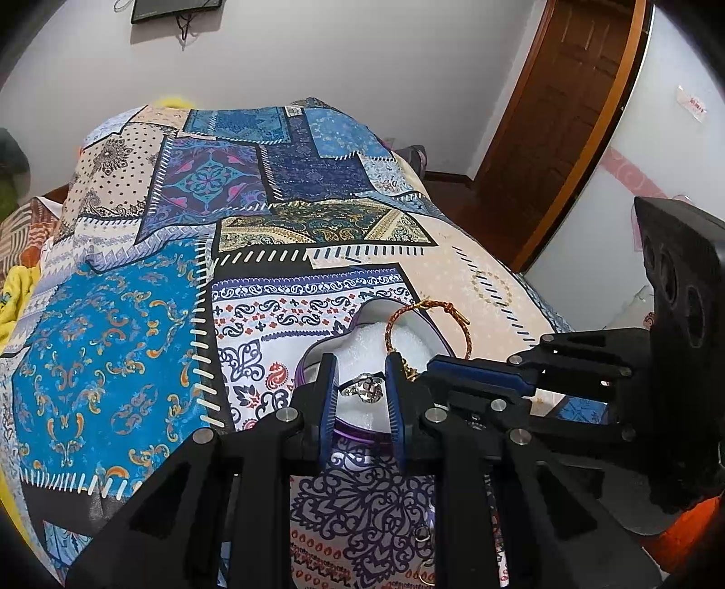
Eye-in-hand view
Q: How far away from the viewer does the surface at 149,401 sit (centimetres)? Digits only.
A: 12.6
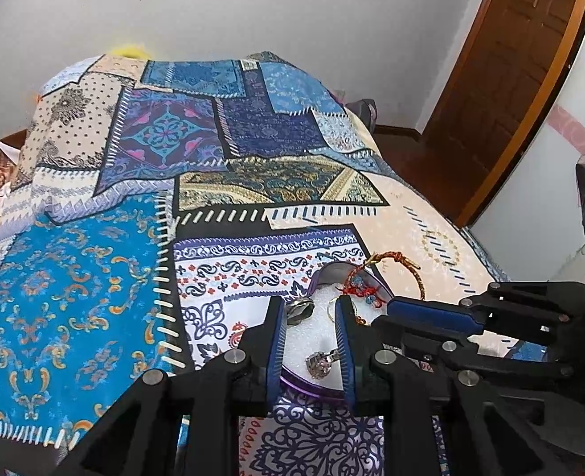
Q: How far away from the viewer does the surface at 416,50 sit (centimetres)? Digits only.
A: 137.5
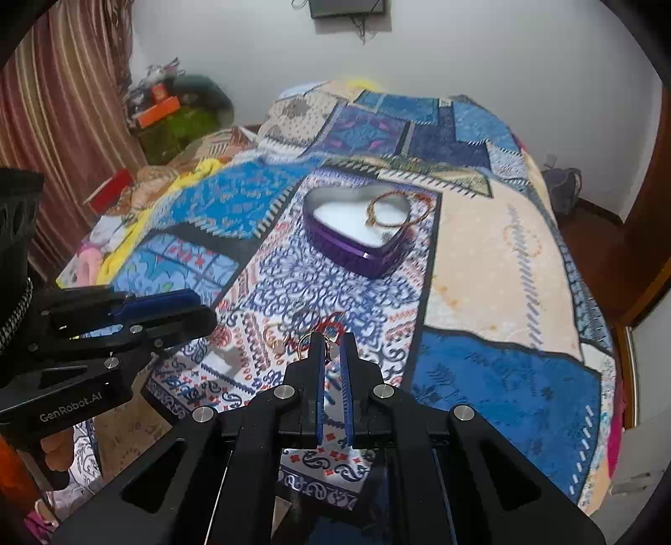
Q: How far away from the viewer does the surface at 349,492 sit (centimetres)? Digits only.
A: 8.7
